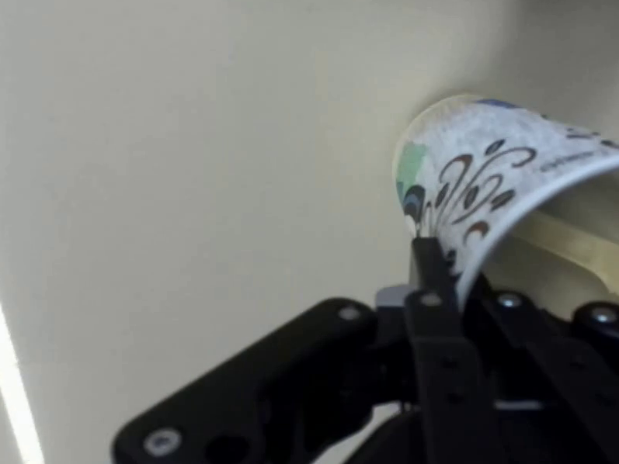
I need to know which of the spot at column 200, row 442 and the spot at column 586, row 5 is farther from the camera.
Answer:
the spot at column 586, row 5
Depth reading at the spot at column 542, row 292? In millimeters, please. No need to be exact. Say it as you would aloud.
Answer:
one hundred ninety-three millimetres
Say whether the spot at column 425, row 326 sits closer to the lens than the spot at column 78, row 36 does. Return a boolean.
Answer:
true
Is the spot at column 90, row 271 more remote from the camera than the spot at column 403, row 454? Return a boolean.
Answer:
true
Find the distance between the spot at column 403, row 454 and the spot at column 78, row 36. In millimeters, please. No need to be exact. Say it as you would aloud.
Answer:
two hundred millimetres
Please give distance of the spot at column 425, row 326 from the spot at column 586, row 5. In millimeters, please. No need to be exact. Say it as you would aloud.
Answer:
one hundred seventy-seven millimetres
